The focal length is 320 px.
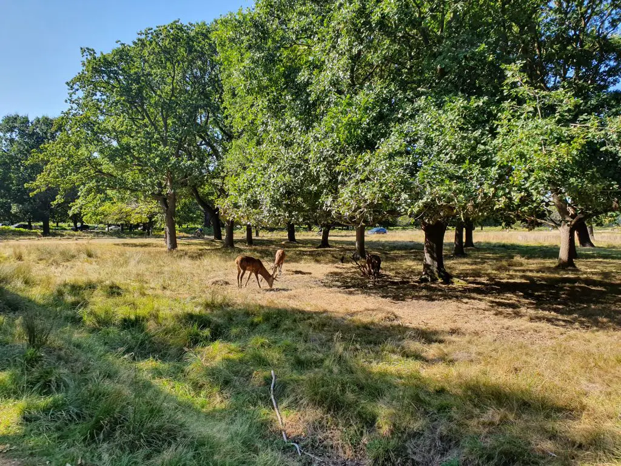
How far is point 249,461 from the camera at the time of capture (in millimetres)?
3262

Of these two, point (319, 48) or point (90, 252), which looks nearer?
point (319, 48)

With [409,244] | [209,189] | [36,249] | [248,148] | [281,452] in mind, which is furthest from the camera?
[409,244]

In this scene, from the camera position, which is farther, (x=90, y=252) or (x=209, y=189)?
(x=209, y=189)

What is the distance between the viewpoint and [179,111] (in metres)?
19.4

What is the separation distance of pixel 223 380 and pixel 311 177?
6.61m

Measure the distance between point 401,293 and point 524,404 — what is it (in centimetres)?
715

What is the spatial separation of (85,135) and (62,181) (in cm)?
332

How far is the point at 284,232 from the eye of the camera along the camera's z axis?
212 ft

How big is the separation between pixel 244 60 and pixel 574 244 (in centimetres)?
1995

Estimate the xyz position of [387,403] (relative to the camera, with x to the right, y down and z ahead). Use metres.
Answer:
(1.05, 2.33, 4.34)

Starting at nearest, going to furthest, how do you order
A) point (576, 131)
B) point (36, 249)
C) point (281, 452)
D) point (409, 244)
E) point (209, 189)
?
point (281, 452) < point (576, 131) < point (36, 249) < point (209, 189) < point (409, 244)

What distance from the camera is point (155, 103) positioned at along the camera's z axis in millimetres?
19484

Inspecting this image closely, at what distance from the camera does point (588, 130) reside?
6.32 metres

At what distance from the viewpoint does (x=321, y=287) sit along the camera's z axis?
12234 millimetres

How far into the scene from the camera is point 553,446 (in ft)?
11.6

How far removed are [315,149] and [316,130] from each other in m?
0.67

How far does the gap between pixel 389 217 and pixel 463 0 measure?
633 centimetres

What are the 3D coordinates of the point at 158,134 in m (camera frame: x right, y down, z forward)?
(-9.55, -6.20, 19.91)

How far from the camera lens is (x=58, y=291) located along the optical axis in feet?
28.6

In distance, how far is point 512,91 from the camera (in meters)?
7.27

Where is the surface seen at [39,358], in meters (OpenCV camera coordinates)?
(-3.90, 1.80, 4.55)
